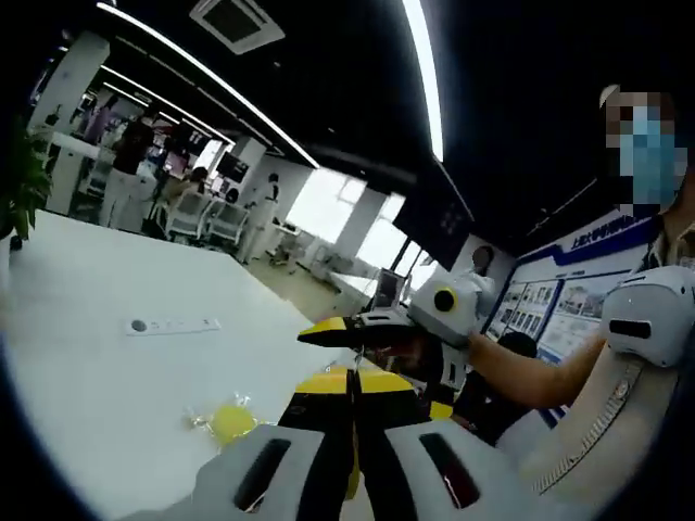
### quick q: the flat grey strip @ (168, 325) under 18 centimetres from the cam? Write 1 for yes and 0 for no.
0

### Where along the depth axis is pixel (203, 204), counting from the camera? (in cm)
219

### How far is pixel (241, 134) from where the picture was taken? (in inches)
218

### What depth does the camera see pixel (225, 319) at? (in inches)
24

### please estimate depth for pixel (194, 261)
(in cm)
84

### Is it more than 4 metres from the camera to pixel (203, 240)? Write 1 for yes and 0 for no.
0

